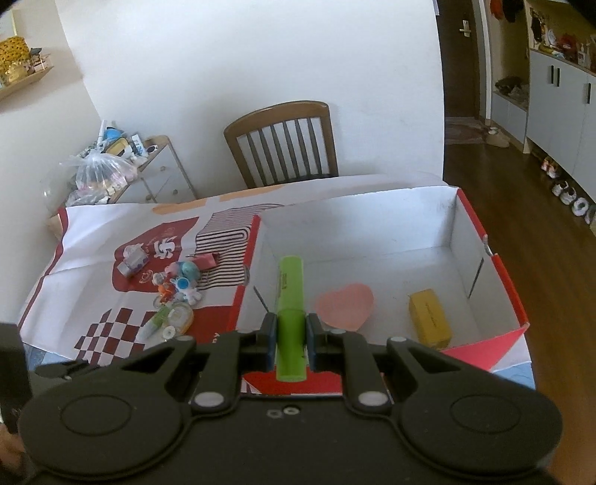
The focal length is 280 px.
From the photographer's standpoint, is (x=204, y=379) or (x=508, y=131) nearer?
(x=204, y=379)

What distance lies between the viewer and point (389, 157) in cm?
116.9

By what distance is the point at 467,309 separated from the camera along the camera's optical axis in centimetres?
29.7

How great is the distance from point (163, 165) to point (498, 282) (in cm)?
127.0

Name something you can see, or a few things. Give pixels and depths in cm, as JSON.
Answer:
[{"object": "yellow block", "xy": [428, 317], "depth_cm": 27.7}, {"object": "red box", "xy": [495, 276], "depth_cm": 22.3}, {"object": "pink heart", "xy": [344, 304], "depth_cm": 33.0}, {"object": "green highlighter", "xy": [289, 294], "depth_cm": 14.1}]

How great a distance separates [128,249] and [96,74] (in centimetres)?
107.9

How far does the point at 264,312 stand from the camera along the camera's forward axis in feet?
1.101

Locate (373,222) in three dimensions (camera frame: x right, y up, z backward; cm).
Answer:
(10.7, 4.3, -36.0)

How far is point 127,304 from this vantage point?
45.2 cm

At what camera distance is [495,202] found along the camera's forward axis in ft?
4.639

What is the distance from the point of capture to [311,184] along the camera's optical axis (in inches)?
22.68

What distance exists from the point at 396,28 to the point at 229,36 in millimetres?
649

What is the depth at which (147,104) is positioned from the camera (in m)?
1.023

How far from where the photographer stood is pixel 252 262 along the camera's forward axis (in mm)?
313

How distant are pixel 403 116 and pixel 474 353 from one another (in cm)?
111.9

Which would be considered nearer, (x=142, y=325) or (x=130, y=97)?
(x=142, y=325)

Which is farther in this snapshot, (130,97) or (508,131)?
(508,131)

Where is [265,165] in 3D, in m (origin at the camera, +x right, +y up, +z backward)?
(-0.127, 0.403, -1.211)
